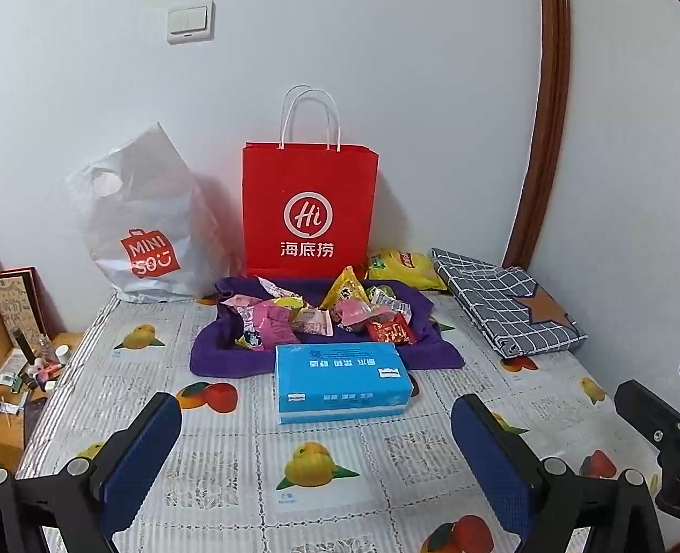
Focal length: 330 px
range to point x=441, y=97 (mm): 601
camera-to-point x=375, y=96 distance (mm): 580
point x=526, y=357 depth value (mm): 504
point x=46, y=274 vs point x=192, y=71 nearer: point x=192, y=71
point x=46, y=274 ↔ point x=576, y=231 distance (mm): 1281
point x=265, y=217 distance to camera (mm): 556
